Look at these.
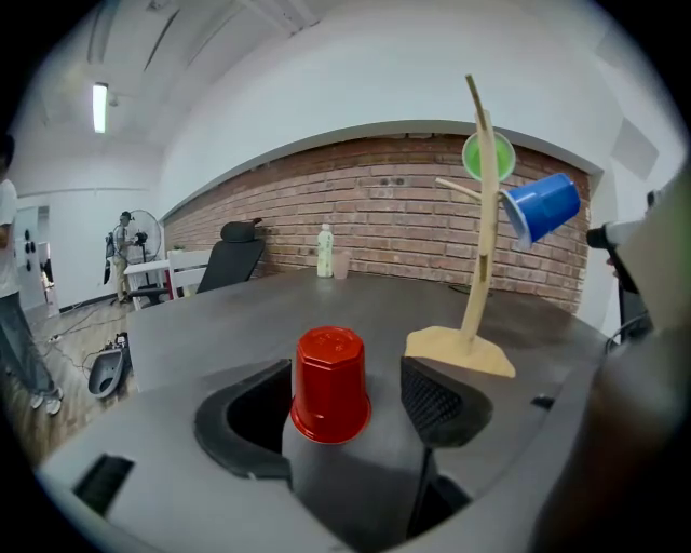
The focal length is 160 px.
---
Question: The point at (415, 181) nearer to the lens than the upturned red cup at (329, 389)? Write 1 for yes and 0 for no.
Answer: 0

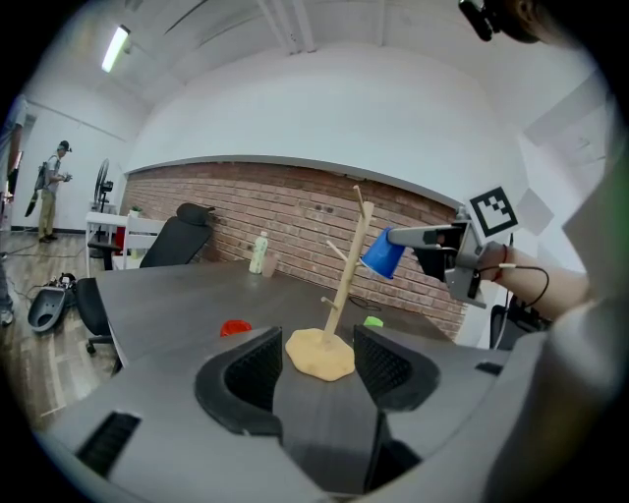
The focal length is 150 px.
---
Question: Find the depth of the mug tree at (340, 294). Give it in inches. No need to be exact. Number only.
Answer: 11

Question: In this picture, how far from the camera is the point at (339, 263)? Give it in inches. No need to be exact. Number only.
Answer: 33

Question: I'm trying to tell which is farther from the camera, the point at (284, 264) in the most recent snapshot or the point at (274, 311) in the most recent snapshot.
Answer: point at (284, 264) in the most recent snapshot

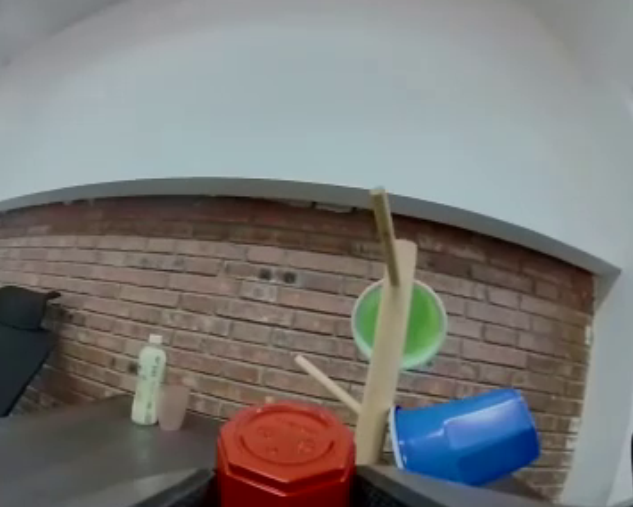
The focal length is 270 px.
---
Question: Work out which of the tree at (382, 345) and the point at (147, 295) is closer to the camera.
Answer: tree at (382, 345)

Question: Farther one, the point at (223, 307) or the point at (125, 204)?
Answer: point at (125, 204)

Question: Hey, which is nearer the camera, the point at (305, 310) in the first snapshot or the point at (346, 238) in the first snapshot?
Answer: point at (305, 310) in the first snapshot

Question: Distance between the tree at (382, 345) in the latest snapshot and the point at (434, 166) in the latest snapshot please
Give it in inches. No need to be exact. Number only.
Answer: 28

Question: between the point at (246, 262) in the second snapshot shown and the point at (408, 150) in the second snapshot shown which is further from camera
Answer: point at (246, 262) in the second snapshot shown

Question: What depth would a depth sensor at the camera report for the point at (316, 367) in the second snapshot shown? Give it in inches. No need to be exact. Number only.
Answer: 10

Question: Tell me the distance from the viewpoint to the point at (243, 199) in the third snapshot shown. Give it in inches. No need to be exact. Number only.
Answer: 34

